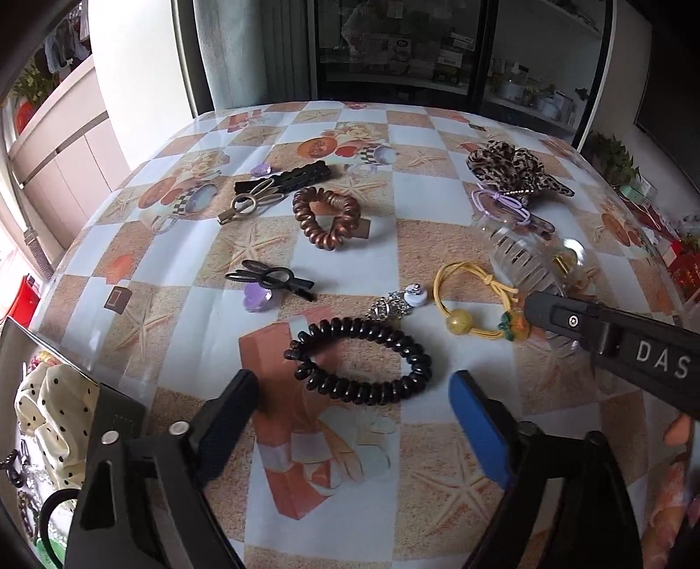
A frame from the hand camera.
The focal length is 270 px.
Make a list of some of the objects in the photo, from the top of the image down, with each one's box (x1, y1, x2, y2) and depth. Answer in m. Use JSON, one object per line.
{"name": "leopard print scrunchie", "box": [467, 140, 574, 206], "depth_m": 0.168}
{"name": "purple hair tie", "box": [471, 184, 530, 226], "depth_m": 0.189}
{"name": "brown spiral hair tie", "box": [292, 186, 360, 251], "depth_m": 0.151}
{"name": "black hair clip", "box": [225, 260, 316, 302], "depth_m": 0.149}
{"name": "yellow beaded hair tie", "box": [433, 262, 529, 341], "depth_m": 0.125}
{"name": "silver charm", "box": [366, 291, 413, 322], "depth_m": 0.141}
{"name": "black spiral hair tie", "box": [284, 317, 432, 406], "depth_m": 0.123}

